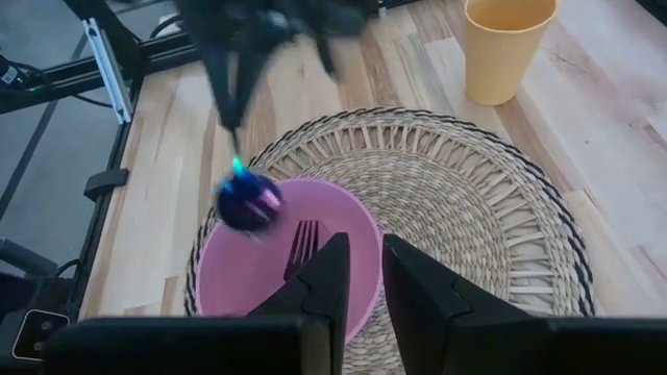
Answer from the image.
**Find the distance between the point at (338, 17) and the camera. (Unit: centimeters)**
24 centimeters.

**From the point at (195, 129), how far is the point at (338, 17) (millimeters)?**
315 millimeters.

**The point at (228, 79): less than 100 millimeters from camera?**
No.

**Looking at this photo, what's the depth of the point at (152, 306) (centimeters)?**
35 centimeters.

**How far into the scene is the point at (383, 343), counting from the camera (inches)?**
11 inches.

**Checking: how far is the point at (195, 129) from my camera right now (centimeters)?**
48 centimeters.

